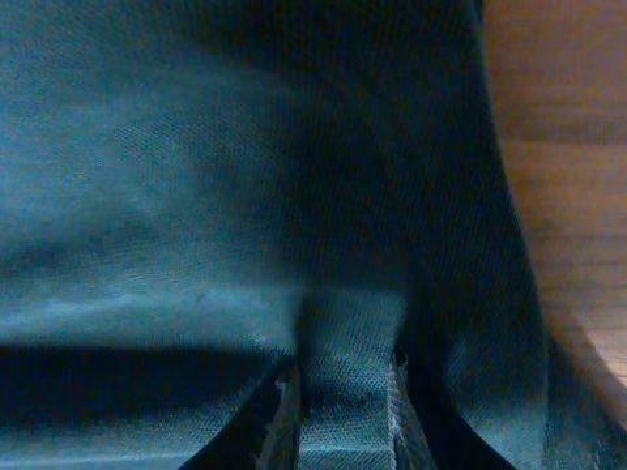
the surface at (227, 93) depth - 7.6 centimeters.
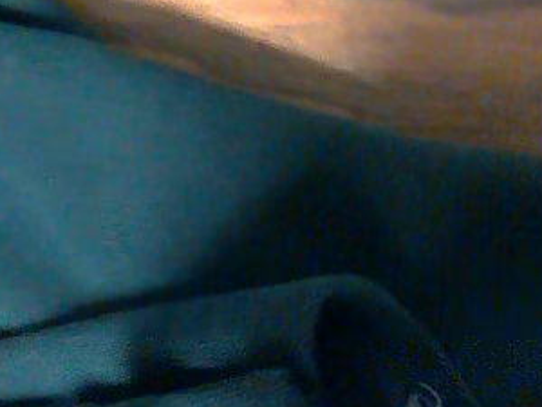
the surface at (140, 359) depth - 12.9 centimeters.
